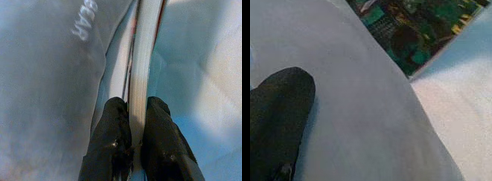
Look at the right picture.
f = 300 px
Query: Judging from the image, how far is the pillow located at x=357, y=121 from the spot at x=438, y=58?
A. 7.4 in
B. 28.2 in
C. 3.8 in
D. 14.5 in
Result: A.
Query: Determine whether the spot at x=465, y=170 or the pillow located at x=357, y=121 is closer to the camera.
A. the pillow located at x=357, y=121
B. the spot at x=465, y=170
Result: A.
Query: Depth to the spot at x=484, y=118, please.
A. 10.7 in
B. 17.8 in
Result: A.
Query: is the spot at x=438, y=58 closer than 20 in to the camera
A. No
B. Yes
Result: B.
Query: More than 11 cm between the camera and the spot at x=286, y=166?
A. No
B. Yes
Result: A.
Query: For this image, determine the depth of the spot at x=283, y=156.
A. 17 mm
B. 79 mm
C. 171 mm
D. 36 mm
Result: B.
